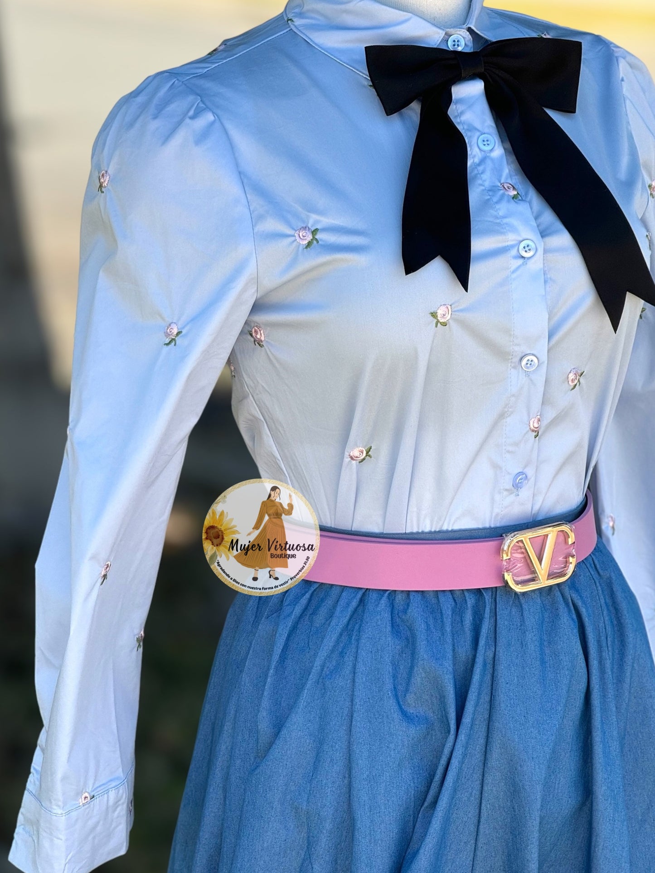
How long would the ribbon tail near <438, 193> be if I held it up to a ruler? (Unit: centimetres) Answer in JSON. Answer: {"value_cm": 15}
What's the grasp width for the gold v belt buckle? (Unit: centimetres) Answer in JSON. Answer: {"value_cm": 6}
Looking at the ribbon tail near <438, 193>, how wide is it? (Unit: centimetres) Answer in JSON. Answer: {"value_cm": 5}
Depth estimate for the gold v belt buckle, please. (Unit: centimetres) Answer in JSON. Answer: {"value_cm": 122}
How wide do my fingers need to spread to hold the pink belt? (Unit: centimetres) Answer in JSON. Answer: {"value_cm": 4}
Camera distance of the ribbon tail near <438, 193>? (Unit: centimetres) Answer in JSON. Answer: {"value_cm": 117}
